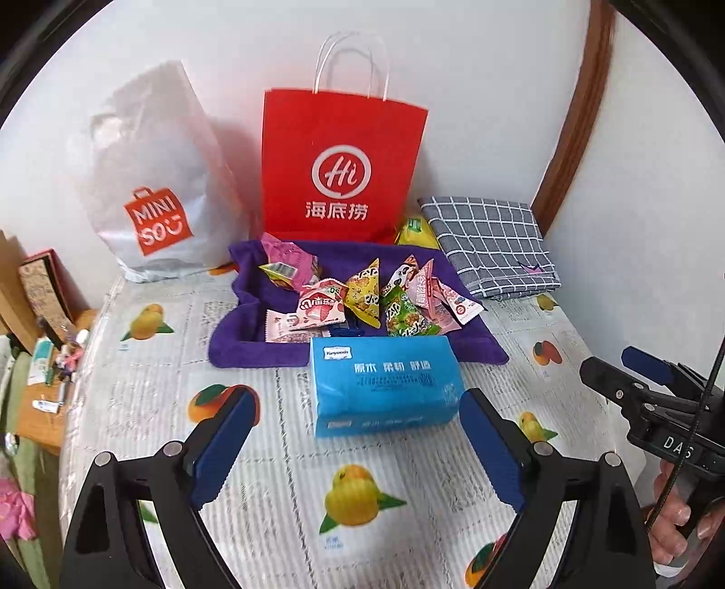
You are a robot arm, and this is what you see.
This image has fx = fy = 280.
Distance, the point at (330, 323) to the point at (278, 291)? Give it in m.

0.127 m.

What's the depth to the point at (278, 291)? Give it in m.

0.391 m.

For my depth test, please say which of the point at (212, 248) and the point at (460, 204) is the farther object.

The point at (460, 204).

